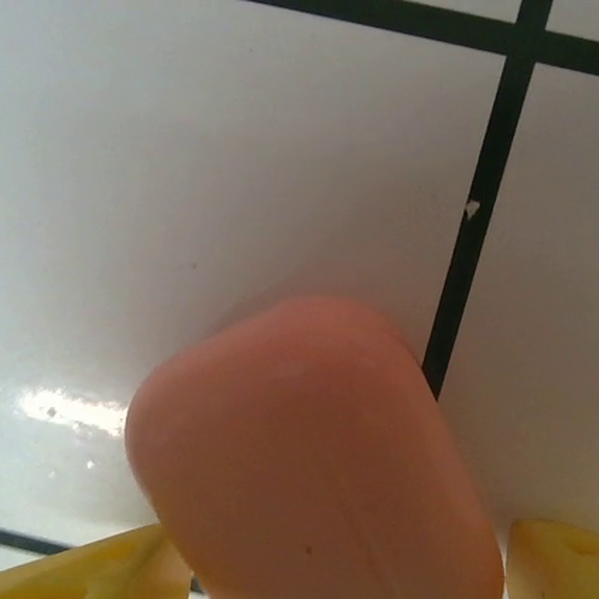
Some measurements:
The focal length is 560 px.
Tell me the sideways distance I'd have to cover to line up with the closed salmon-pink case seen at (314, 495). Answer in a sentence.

The horizontal offset in the image from the tool tip to the closed salmon-pink case is 5 millimetres left.

